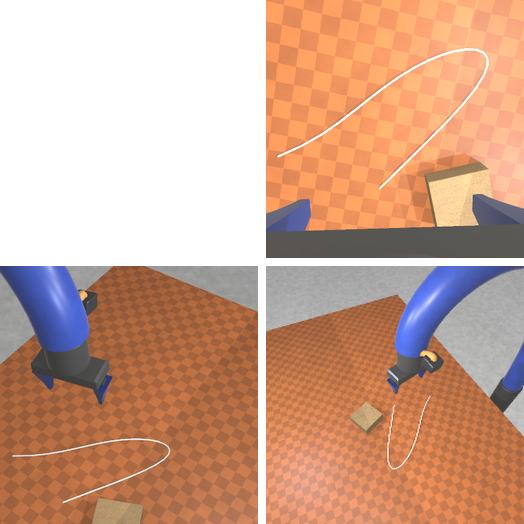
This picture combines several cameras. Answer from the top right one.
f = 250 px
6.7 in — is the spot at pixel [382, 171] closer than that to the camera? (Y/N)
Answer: N
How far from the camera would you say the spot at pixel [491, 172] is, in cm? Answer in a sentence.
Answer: The camera is separated from the spot at pixel [491, 172] by 39.9 cm.
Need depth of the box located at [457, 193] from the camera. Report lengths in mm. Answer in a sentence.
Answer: The box located at [457, 193] appears at a camera distance of 363 mm.
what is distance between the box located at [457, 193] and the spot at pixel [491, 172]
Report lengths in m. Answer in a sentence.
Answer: distance from the box located at [457, 193] to the spot at pixel [491, 172] is roughly 0.077 m
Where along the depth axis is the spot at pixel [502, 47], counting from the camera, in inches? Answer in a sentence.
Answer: The spot at pixel [502, 47] has a depth from the camera of 14.5 in.
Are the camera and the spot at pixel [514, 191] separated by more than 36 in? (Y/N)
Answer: N
